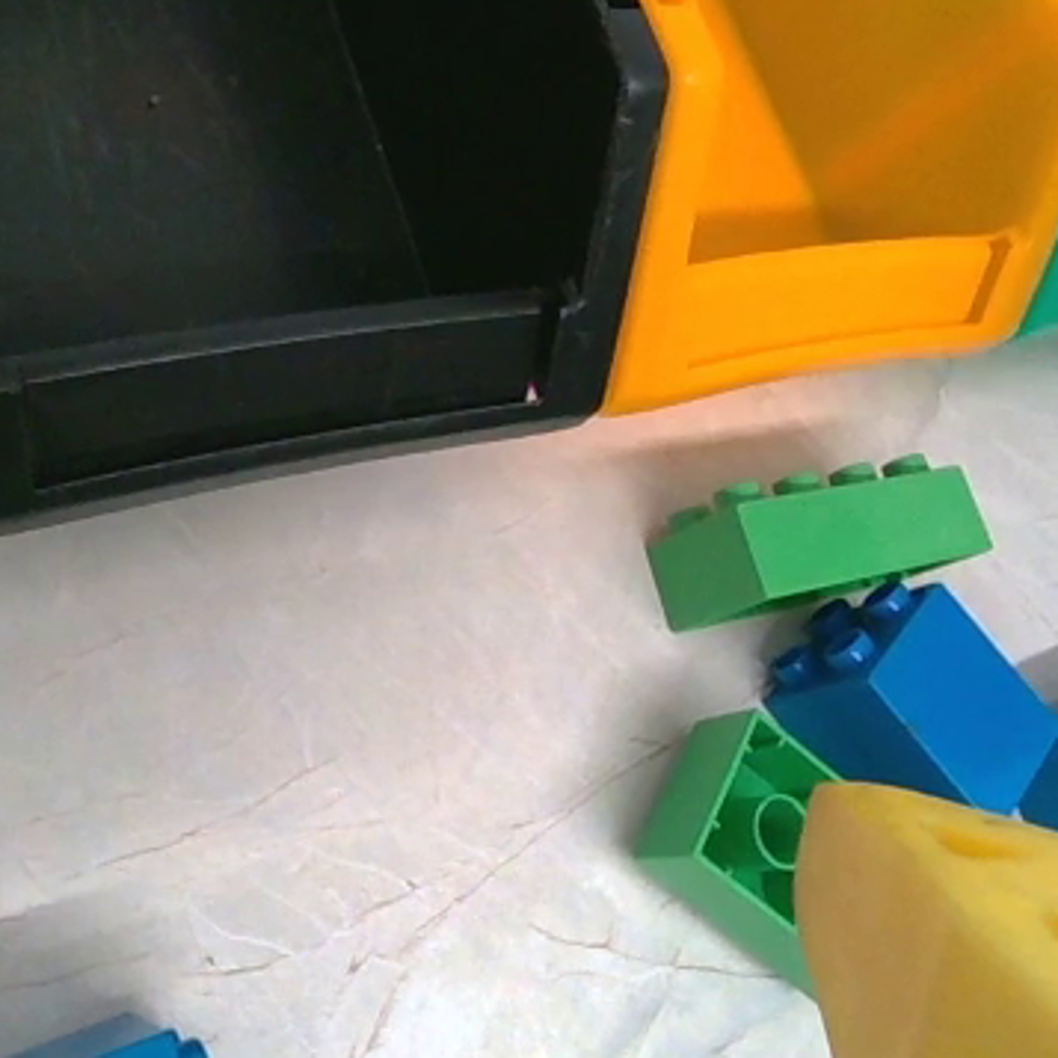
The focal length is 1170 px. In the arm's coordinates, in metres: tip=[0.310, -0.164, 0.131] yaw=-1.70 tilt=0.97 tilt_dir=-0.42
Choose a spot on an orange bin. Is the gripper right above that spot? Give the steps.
Orange bin: at (822, 303)
Where the gripper would land: (124, 916)
Gap right in the image ≈ 0.122 m
Gap up in the image ≈ 0.115 m
Image right, in the arm's axes = (cos(yaw), sin(yaw)) = (cos(-1.70), sin(-1.70)) = (-0.129, -0.992)
Image up, in the arm's axes = (-sin(yaw), cos(yaw)) = (0.992, -0.129)
Move = gap right × image right + gap up × image up = 0.122 × (-0.129, -0.992) + 0.115 × (0.992, -0.129) = (0.098, -0.136) m
Goal = tip + move = (0.310, -0.164) + (0.098, -0.136) = (0.408, -0.300) m
Length of the move = √(0.098² + (-0.136)²) = 0.168 m
Lined up (within 0.02 m)? 0.168 ≥ 0.02, so no
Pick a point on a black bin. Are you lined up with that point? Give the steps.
Black bin: at (256, 392)
Where the gripper would land: (124, 916)
Gap right in the image ≈ 0.005 m
Gap up in the image ≈ 0.074 m
Image right, in the arm's axes = (cos(yaw), sin(yaw)) = (cos(-1.70), sin(-1.70)) = (-0.129, -0.992)
Image up, in the arm's axes = (-sin(yaw), cos(yaw)) = (0.992, -0.129)
Move = gap right × image right + gap up × image up = 0.005 × (-0.129, -0.992) + 0.074 × (0.992, -0.129) = (0.073, -0.015) m
Goal = tip + move = (0.310, -0.164) + (0.073, -0.015) = (0.383, -0.179) m
Length of the move = √(0.073² + (-0.015)²) = 0.075 m
Lined up (within 0.02 m)? 0.075 ≥ 0.02, so no
